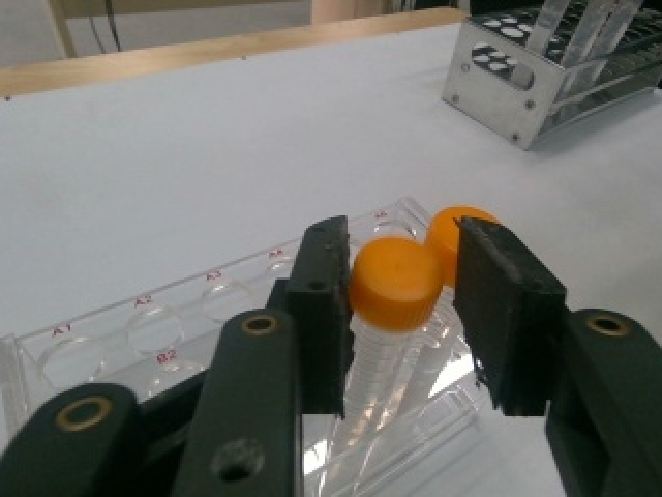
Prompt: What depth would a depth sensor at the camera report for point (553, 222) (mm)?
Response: about 308 mm

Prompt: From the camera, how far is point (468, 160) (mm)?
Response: about 353 mm

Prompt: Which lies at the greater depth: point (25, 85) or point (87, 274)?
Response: point (25, 85)

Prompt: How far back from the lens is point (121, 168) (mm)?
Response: about 313 mm

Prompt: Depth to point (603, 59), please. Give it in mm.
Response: about 352 mm

